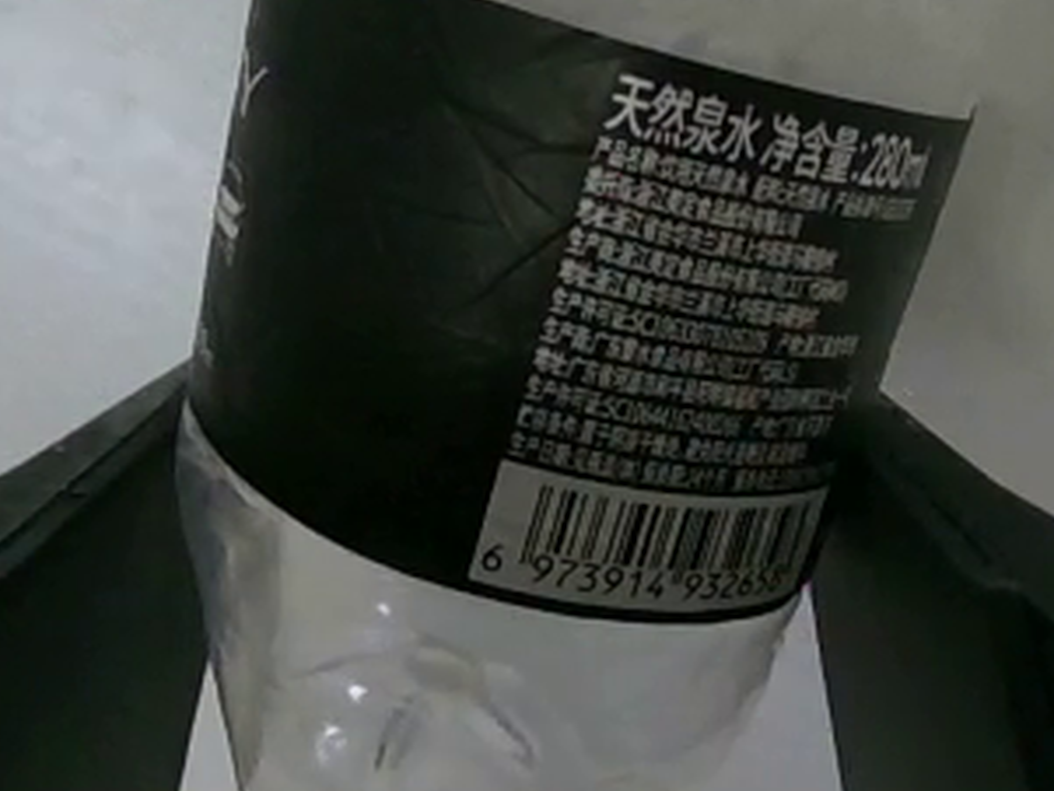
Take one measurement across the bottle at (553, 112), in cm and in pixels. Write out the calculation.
Physical span ~ 5.9 cm
Endpoints: (246, 58), (946, 182)
Span in the image = sqrt((946 - 246)**2 + (182 - 58)**2) = 711 px
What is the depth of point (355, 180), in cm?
10.5
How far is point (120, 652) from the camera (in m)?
0.11
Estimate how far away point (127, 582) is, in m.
0.11
